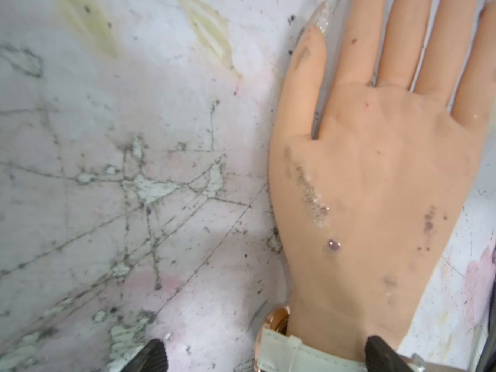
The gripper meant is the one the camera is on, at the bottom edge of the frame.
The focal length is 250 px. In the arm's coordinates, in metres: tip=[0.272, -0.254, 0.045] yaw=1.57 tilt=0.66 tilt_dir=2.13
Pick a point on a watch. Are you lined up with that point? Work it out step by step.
Watch: at (315, 370)
Spot straight below the gripper: (230, 315)
Offset right in the image ≈ 0.020 m
Offset up in the image ≈ -0.010 m
Image right, in the arm's axes = (cos(yaw), sin(yaw)) = (cos(1.57), sin(1.57)) = (0.001, 1.000)
Image up, in the arm's axes = (-sin(yaw), cos(yaw)) = (-1.000, 0.001)
Move = offset right * image right + offset up * image up = 0.020 * (0.001, 1.000) + (-0.010) * (-1.000, 0.001) = (0.010, 0.020) m
Target = tip + move = (0.272, -0.254) + (0.010, 0.020) = (0.282, -0.234) m
Distance to move = sqrt(0.010^2 + 0.020^2) = 0.022 m
Lined up (within 0.02 m)? 0.022 >= 0.02, so no
